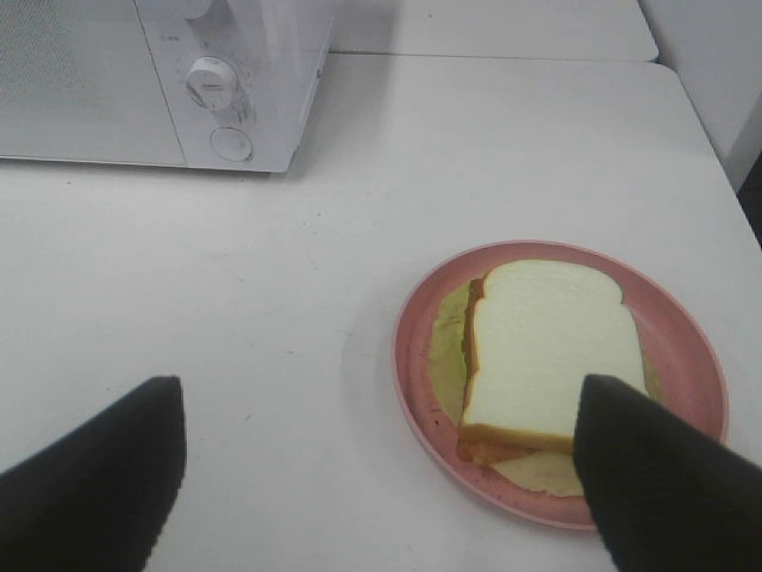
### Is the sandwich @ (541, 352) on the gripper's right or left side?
Right.

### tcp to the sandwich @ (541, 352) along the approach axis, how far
Approximately 8.6 in.

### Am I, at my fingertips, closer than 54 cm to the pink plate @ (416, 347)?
Yes.

